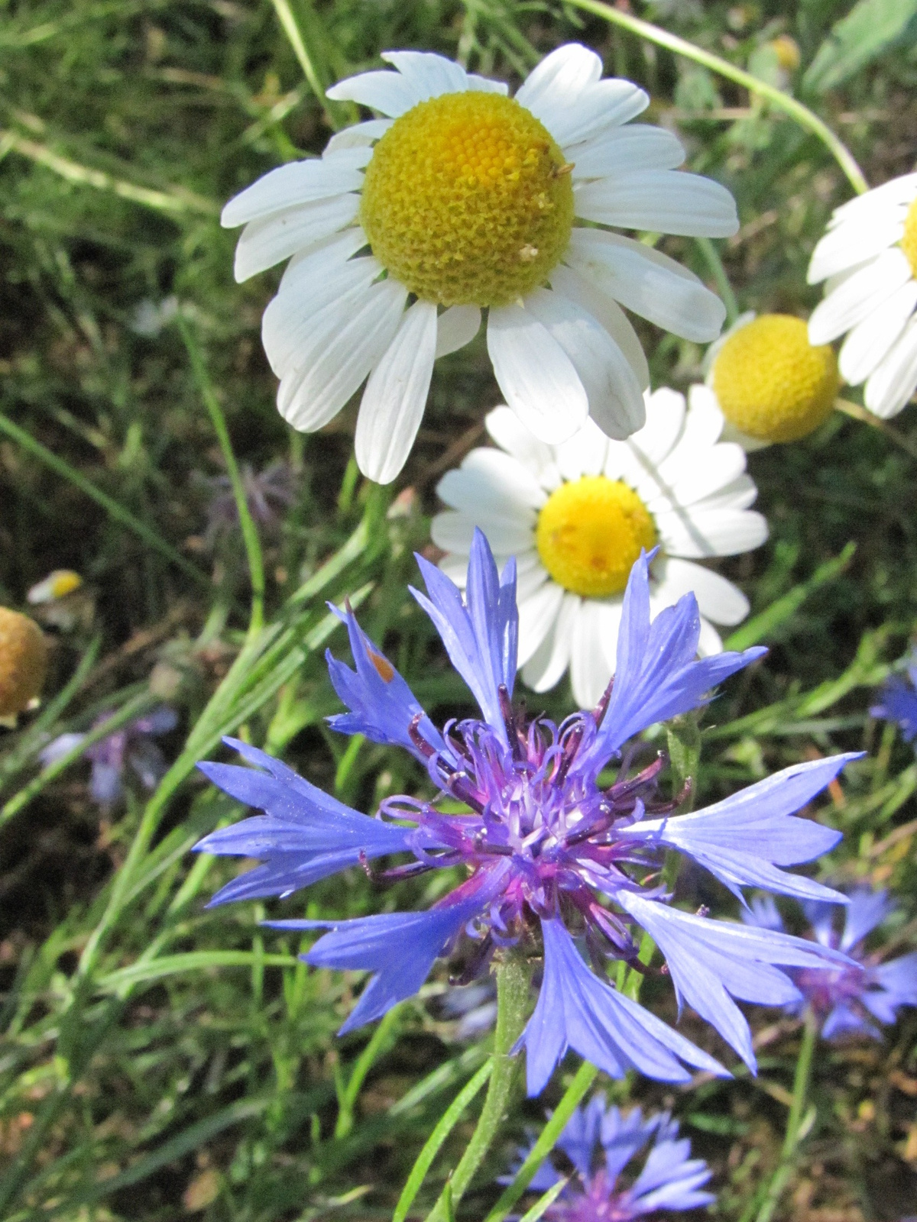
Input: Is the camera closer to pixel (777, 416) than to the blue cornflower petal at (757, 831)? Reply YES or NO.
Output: NO
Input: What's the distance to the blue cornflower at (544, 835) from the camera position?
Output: About 11cm
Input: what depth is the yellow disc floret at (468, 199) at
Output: About 12cm
